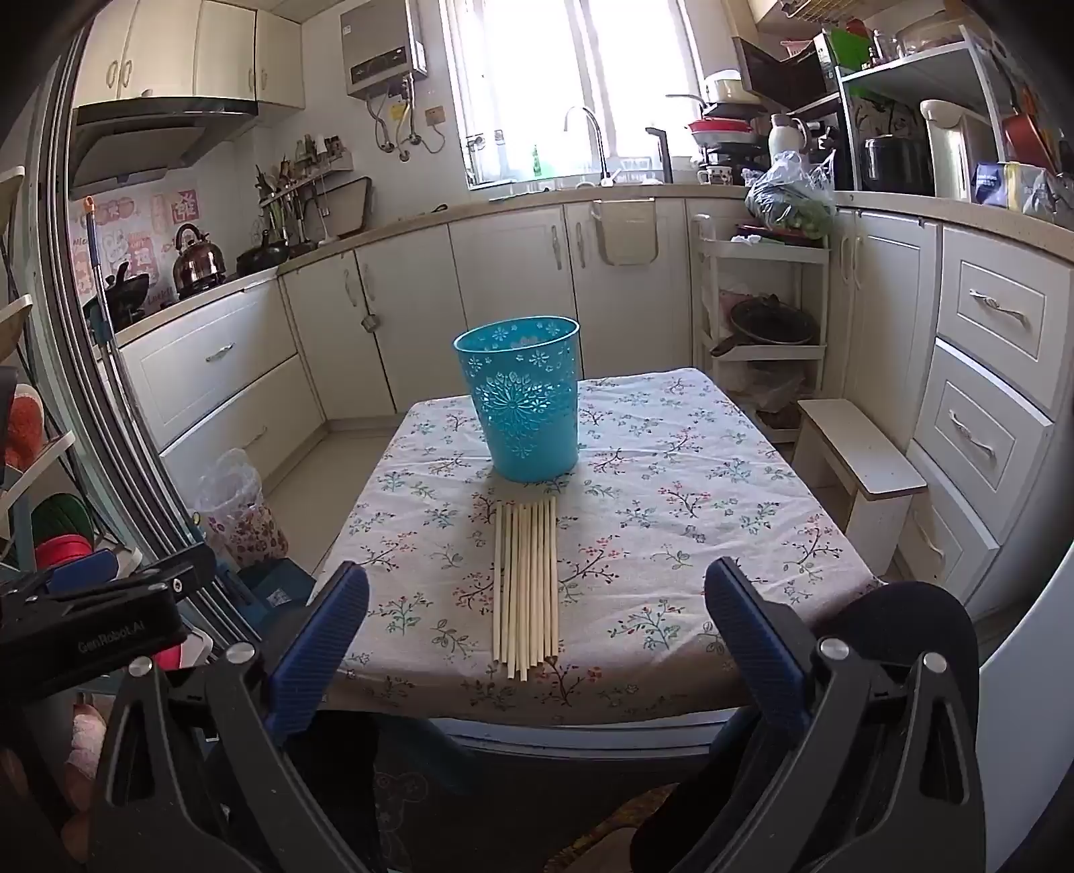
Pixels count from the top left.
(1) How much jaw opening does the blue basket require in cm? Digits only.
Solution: 10.7
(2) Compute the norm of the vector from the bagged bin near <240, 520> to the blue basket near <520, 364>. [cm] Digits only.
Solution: 93.7
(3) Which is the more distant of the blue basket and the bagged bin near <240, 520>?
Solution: bagged bin
